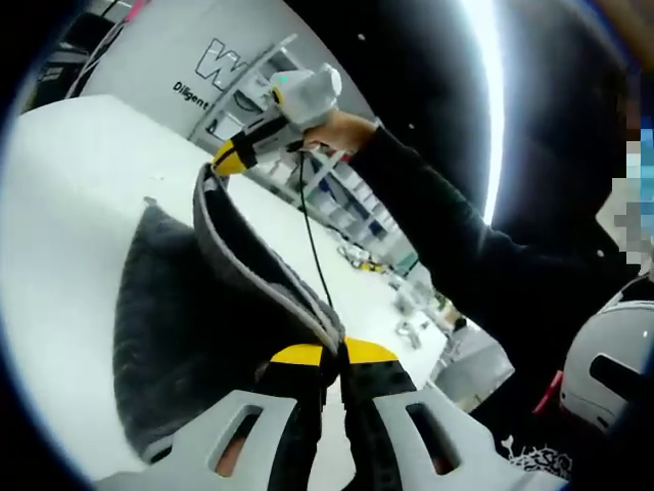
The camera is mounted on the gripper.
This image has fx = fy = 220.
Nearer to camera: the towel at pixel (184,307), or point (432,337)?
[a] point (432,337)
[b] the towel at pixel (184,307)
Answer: [b] the towel at pixel (184,307)
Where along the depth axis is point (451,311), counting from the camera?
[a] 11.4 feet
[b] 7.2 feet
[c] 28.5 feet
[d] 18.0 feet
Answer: [a] 11.4 feet
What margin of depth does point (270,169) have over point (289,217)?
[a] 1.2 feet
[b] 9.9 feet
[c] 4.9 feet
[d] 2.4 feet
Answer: [c] 4.9 feet
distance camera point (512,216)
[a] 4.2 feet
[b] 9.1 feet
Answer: [b] 9.1 feet
